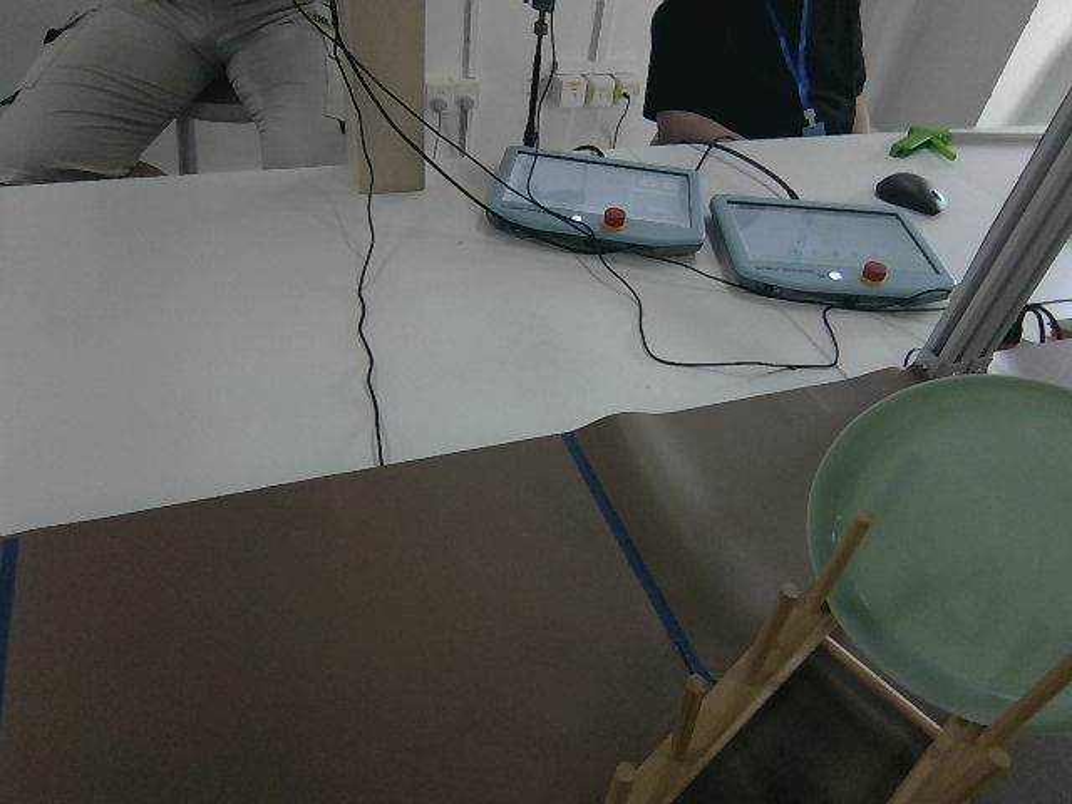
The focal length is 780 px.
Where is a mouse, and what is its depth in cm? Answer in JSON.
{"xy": [910, 191], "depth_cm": 122.6}
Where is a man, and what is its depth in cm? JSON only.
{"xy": [742, 67], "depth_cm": 151.5}
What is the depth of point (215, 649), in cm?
47.5
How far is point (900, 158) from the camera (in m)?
1.377
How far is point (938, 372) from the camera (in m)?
0.728
